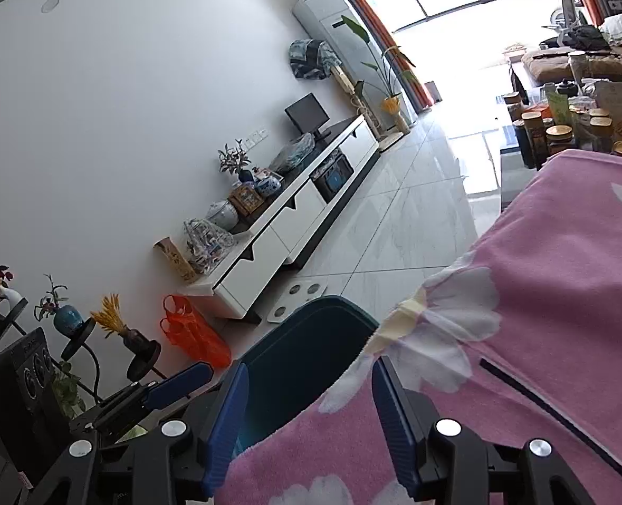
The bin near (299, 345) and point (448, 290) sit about 0.22m from each other.
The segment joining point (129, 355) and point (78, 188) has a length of 0.96m.
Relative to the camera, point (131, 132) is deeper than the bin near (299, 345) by 1.27m.
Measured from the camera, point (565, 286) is 0.15m away.
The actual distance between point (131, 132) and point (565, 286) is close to 2.08m.
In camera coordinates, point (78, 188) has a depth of 1.42m.
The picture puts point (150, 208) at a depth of 1.71m.
